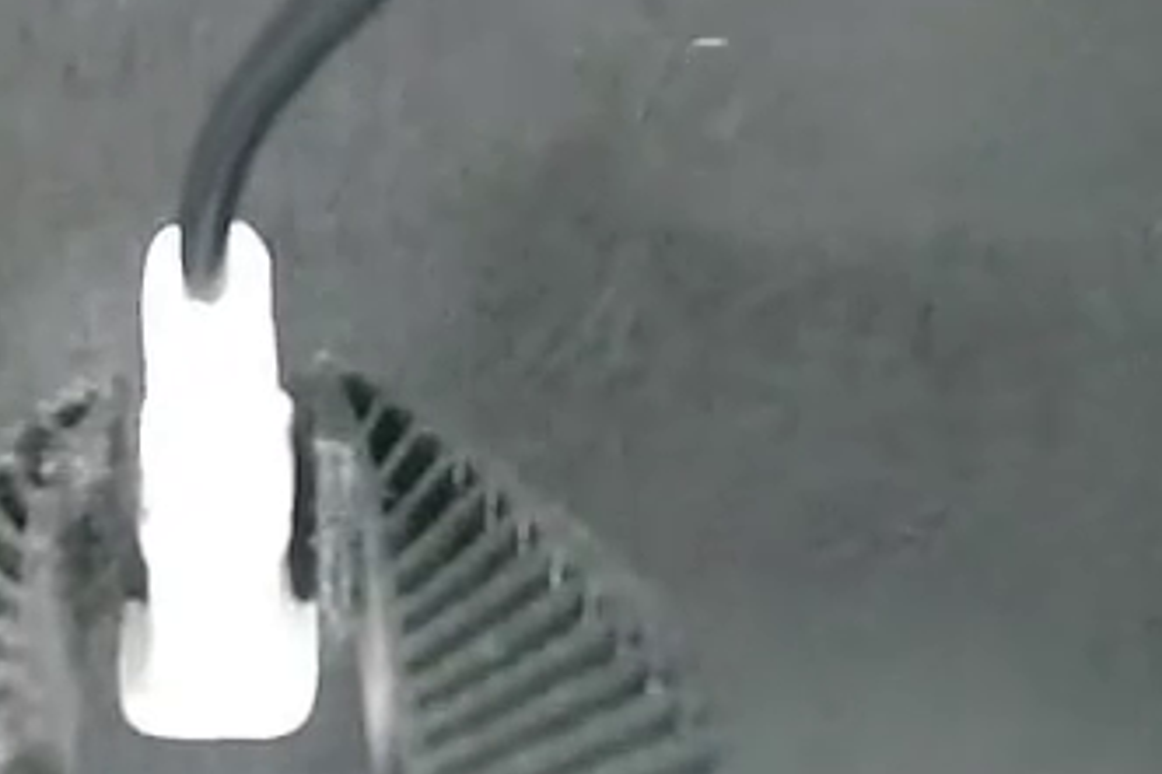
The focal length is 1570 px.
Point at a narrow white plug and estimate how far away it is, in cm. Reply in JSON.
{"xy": [215, 516], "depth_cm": 12.3}
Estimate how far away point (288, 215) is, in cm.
16.6
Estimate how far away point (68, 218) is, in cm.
16.6
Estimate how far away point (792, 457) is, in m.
0.17
